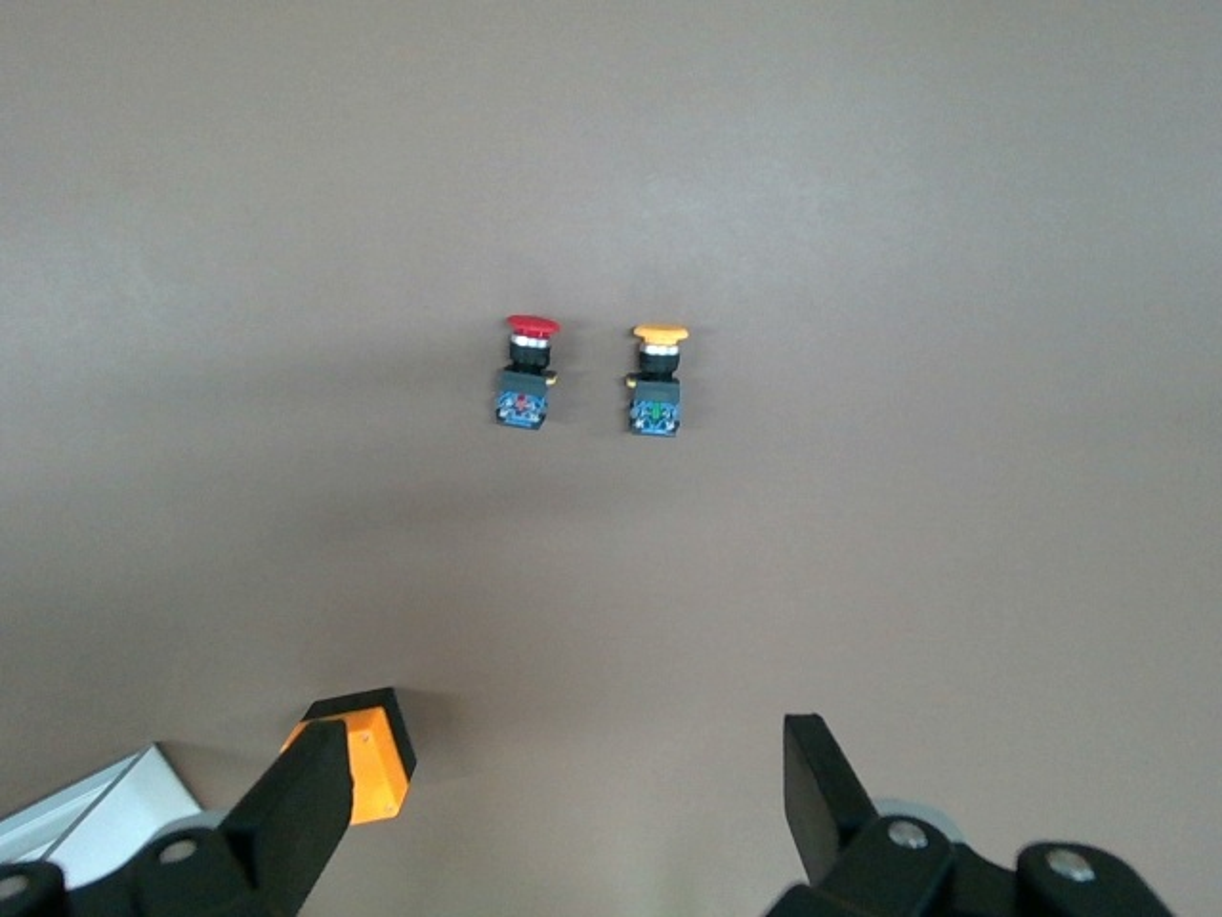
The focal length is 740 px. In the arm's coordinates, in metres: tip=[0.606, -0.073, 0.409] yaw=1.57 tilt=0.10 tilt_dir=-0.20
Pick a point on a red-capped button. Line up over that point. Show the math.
Red-capped button: pixel (531, 325)
Going straight down, the gripper lands at: (605, 424)
Offset right in the picture ≈ -0.050 m
Offset up in the picture ≈ 0.076 m
Picture right, in the arm's axes = (cos(yaw), sin(yaw)) = (cos(1.57), sin(1.57)) = (0.001, 1.000)
Picture up, in the arm's axes = (-sin(yaw), cos(yaw)) = (-1.000, 0.001)
Move = offset right * picture right + offset up * picture up = -0.050 * (0.001, 1.000) + 0.076 * (-1.000, 0.001) = (-0.076, -0.050) m
Goal = tip + move = (0.606, -0.073) + (-0.076, -0.050) = (0.530, -0.123) m
Distance to move = sqrt((-0.076)^2 + (-0.050)^2) = 0.091 m
Lined up before moving (within 0.02 m)? 0.091 >= 0.02, so no
